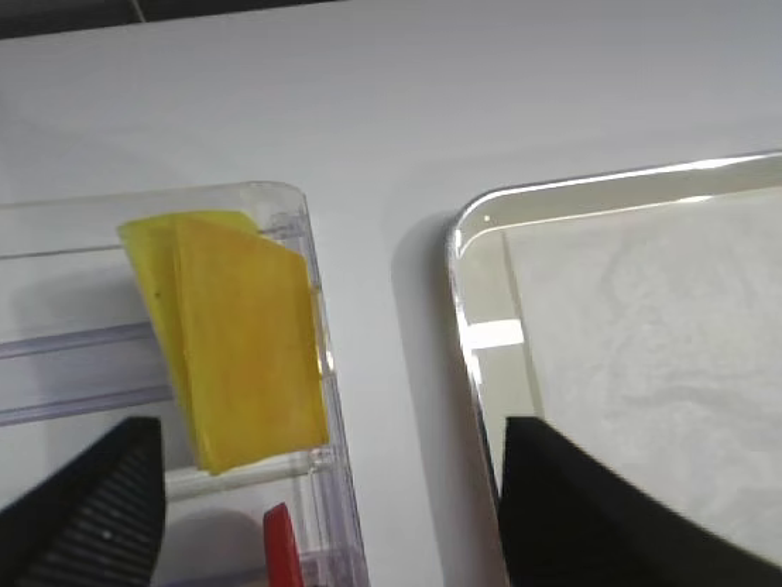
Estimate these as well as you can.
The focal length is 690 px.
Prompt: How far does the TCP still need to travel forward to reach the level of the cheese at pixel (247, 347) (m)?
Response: roughly 0.118 metres

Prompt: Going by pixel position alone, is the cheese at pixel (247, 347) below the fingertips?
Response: no

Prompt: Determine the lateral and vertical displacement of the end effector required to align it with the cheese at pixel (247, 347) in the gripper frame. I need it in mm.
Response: left 29 millimetres, down 32 millimetres

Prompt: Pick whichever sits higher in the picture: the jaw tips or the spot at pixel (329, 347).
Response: the spot at pixel (329, 347)

